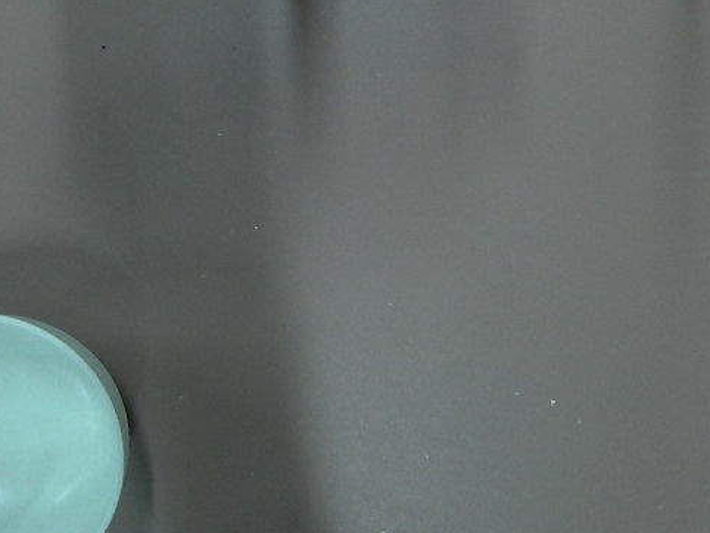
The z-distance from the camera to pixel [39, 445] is 36.1 cm.
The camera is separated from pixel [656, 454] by 36.9 cm.
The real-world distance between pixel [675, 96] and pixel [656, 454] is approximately 18.6 cm.
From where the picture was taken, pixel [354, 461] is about 36.9 cm away.
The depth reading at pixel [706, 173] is 35.5 cm.
